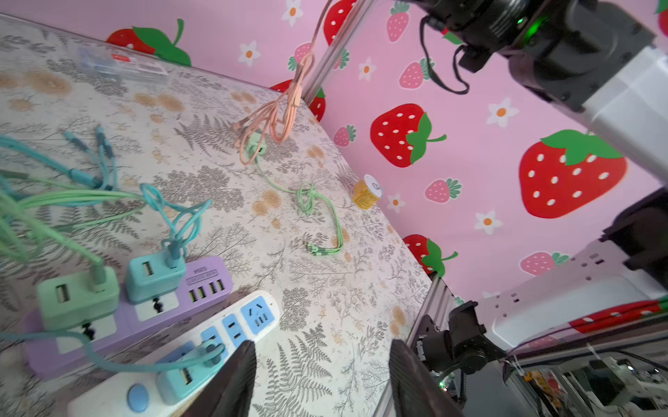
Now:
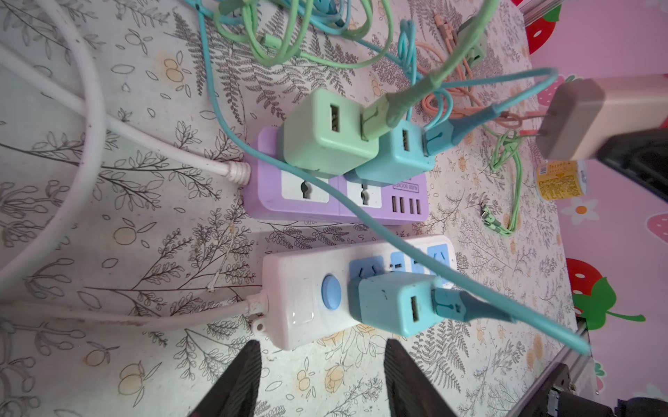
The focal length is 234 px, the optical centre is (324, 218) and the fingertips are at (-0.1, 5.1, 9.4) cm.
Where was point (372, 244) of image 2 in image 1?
[179, 337]
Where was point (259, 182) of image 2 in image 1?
[29, 357]
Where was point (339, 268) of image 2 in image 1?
[143, 375]
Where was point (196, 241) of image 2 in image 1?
out of view
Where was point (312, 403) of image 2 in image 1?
out of view
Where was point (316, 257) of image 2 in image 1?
[112, 381]
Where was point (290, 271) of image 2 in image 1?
[84, 408]
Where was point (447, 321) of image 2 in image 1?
[299, 346]
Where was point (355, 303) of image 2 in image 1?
[168, 392]
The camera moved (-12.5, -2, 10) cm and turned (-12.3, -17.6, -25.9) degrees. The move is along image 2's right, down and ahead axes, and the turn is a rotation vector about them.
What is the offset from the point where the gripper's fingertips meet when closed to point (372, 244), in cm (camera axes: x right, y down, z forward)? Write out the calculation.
In image 1: (179, 337)
Lens distortion: small
With the camera's turn undone = (179, 337) rotated by (12.3, 17.6, 25.9) degrees = (249, 223)
Disparity in x = 249 − 372 = -123 px
Pixels from centre = 249 − 324 = -75 px
Depth = (focal length × move right − pixels from centre × move ahead) ÷ disparity = (234 × (-12.5) − (-75) × 10) ÷ (-123) = (-2925 − (-750)) ÷ (-123) = -2175 ÷ (-123) = 17.7 cm
Right of the camera = (x − centre x) × depth ÷ focal length = (372 − 324) × 17.7 ÷ 234 = 3.6 cm
Down from the camera = (y − centre y) × depth ÷ focal length = (244 − 218) × 17.7 ÷ 234 = 2.0 cm
From the fingertips = (right, down, depth) − fingertips = (3.6, 2.0, 17.7) − (-0.1, 5.1, 9.4) = (3.7, -3.1, 8.3) cm
If I closed now, would that point be between the fingertips? no
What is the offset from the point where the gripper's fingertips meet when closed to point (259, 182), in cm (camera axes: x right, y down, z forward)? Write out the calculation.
In image 1: (29, 357)
Lens distortion: small
With the camera's turn undone = (29, 357) rotated by (12.3, 17.6, 25.9) degrees = (161, 186)
Disparity in x = 161 − 259 = -98 px
Pixels from centre = 161 − 324 = -163 px
Depth = (focal length × move right − pixels from centre × move ahead) ÷ disparity = (234 × (-12.5) − (-163) × 10) ÷ (-98) = (-2925 − (-1630)) ÷ (-98) = -1295 ÷ (-98) = 13.2 cm
Right of the camera = (x − centre x) × depth ÷ focal length = (259 − 324) × 13.2 ÷ 234 = -3.7 cm
Down from the camera = (y − centre y) × depth ÷ focal length = (182 − 218) × 13.2 ÷ 234 = -2.0 cm
From the fingertips = (right, down, depth) − fingertips = (-3.7, -2.0, 13.2) − (-0.1, 5.1, 9.4) = (-3.6, -7.1, 3.8) cm
If I closed now, would that point be between the fingertips? no
